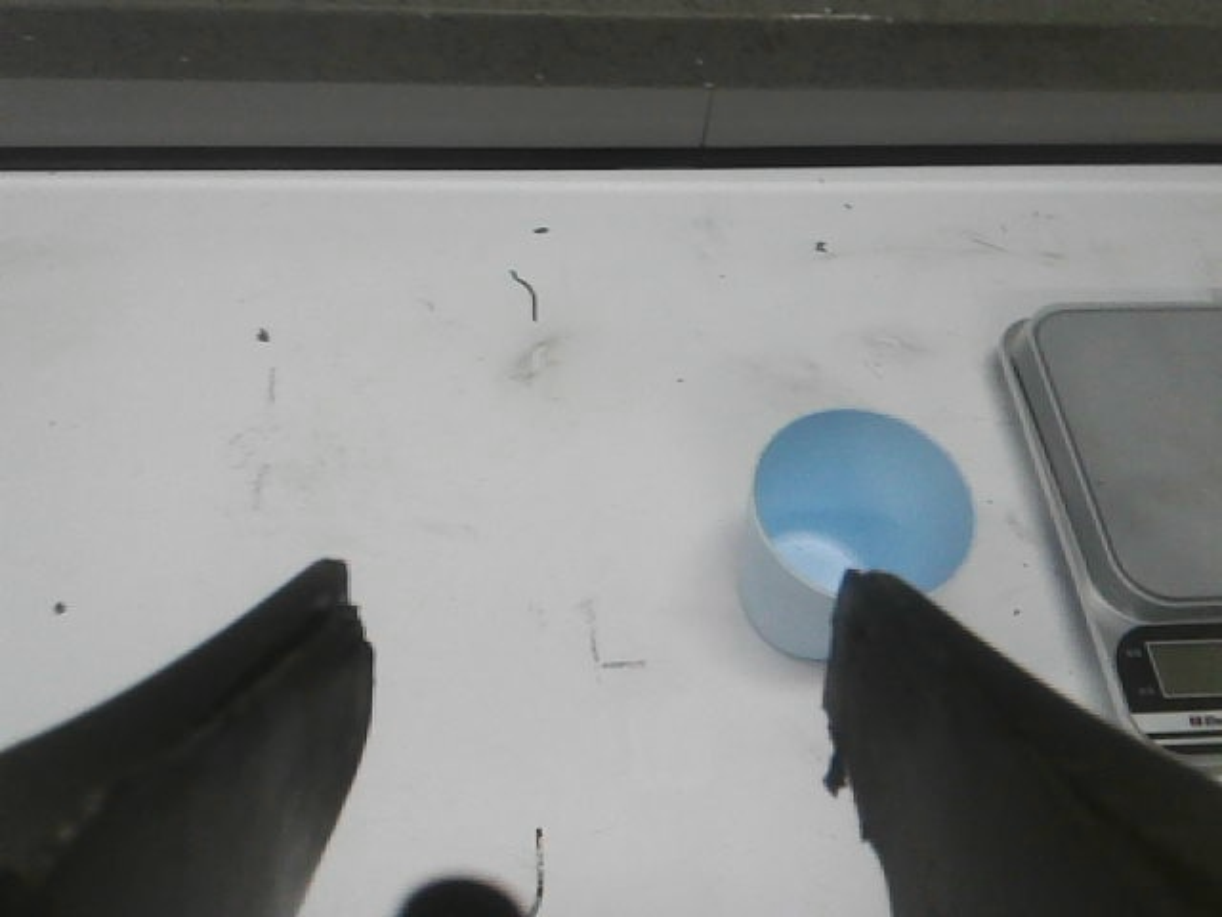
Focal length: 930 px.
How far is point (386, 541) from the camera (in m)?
0.385
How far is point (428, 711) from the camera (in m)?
0.348
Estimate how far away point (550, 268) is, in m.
0.472
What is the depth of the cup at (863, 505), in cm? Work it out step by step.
Real size ≈ 9.0 cm
Edges: (739, 585), (944, 453)
Size in the image = √((944 - 739)² + (585 - 453)²) = 244 px
Distance from the camera = focal length × real size / size in the image = 930 × 9.0 / 244 = 34.3 cm
